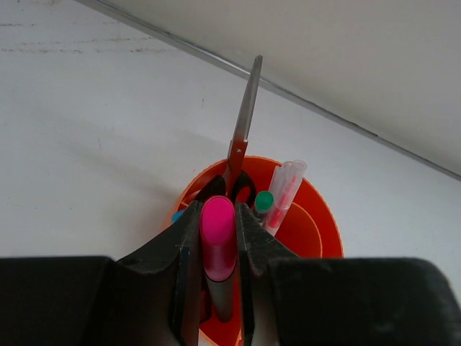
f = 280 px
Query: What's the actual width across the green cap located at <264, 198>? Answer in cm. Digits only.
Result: 1.1
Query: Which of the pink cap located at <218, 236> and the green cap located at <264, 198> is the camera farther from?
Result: green cap
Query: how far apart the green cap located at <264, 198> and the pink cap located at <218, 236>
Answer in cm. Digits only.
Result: 6.5
